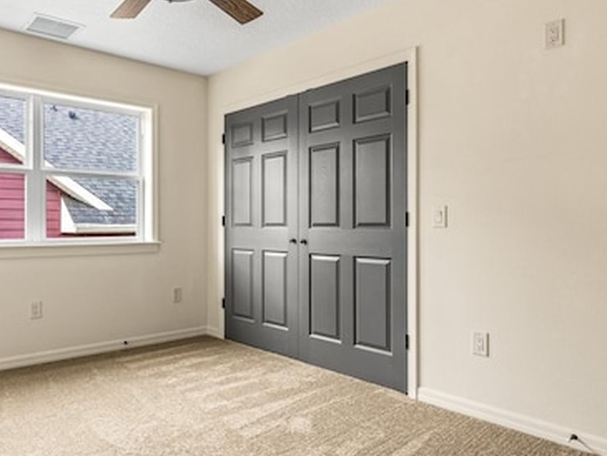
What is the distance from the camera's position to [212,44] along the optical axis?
12.3 feet

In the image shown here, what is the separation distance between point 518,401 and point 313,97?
2.29 meters

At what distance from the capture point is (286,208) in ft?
12.7

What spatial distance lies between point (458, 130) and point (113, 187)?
8.91 ft

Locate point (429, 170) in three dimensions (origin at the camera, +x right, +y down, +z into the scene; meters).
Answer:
(0.72, -0.34, 3.07)

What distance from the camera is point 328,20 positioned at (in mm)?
3467

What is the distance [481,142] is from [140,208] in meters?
2.76

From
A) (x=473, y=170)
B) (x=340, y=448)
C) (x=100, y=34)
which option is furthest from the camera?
(x=100, y=34)

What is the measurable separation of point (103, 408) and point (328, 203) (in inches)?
77.1

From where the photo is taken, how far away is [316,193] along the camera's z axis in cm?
364

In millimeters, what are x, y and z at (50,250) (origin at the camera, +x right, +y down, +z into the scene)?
(-1916, 170, 3556)

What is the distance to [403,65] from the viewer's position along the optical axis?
3182mm

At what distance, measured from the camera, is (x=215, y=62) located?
4.20 m

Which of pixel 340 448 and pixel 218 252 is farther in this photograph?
pixel 218 252

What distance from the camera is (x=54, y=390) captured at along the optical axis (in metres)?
2.94

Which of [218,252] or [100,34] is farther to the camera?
[218,252]

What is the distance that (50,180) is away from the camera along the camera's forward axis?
3670 millimetres

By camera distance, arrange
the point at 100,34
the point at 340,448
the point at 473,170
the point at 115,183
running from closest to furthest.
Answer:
the point at 340,448 < the point at 473,170 < the point at 100,34 < the point at 115,183

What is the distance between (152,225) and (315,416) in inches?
89.6

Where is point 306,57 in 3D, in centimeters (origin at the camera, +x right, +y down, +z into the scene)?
(0, -126, 373)

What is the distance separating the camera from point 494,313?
2.83 meters

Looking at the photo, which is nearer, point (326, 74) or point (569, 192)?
point (569, 192)

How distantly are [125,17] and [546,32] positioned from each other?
2.12m
